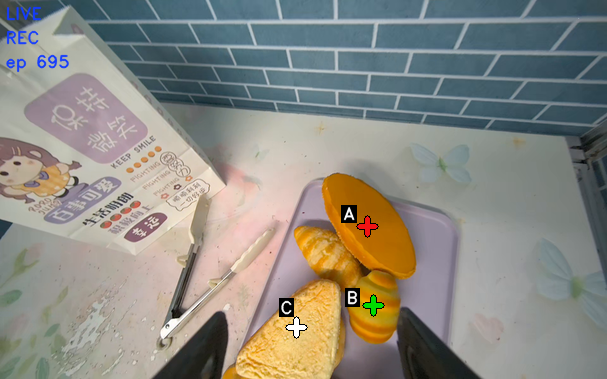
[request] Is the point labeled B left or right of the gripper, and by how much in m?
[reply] 0.085 to the right
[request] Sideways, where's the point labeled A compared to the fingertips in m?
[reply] 0.089 to the right
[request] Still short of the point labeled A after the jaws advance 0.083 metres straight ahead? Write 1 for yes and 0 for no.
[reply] 1
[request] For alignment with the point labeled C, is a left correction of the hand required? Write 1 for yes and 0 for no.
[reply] 1
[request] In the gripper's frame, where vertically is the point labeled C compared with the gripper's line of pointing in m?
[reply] 0.166 down
